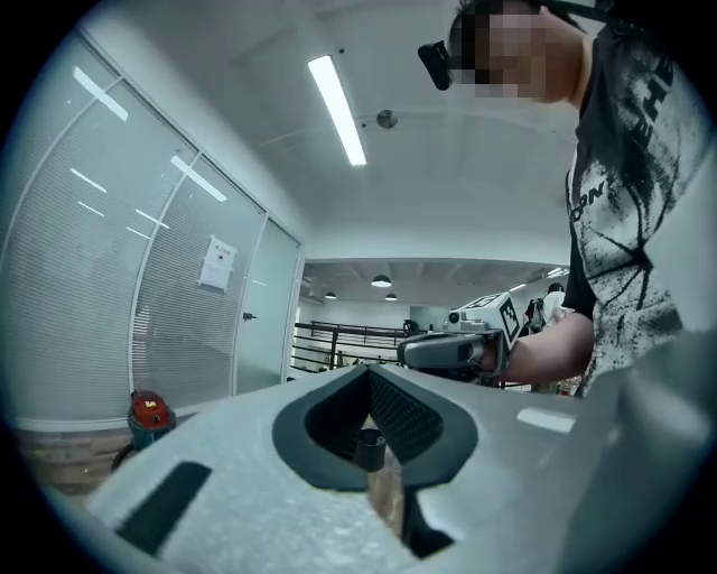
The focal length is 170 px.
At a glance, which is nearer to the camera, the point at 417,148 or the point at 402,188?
the point at 417,148

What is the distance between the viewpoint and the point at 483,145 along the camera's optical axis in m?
1.869

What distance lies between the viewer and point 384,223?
285.8 cm

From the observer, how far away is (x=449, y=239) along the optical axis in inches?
99.93

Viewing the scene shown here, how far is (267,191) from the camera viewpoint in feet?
6.399

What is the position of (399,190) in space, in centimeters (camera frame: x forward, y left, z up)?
(296.3, -69.2, 177.3)

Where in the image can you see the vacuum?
[147,413]

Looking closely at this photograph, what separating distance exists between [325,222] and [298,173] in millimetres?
1032

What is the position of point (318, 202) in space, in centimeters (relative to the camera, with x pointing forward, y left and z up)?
(329.4, 93.4, 168.7)

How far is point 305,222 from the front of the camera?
2.902 meters

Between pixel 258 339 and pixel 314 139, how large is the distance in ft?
9.888

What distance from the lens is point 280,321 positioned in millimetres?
2413

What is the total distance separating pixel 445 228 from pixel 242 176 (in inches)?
118.02

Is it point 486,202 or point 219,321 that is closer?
point 219,321

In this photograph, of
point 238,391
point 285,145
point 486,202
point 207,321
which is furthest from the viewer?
point 486,202

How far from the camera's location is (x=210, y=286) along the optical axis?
51.96 inches

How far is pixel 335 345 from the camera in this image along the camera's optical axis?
256.6cm

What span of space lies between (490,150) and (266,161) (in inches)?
133.85
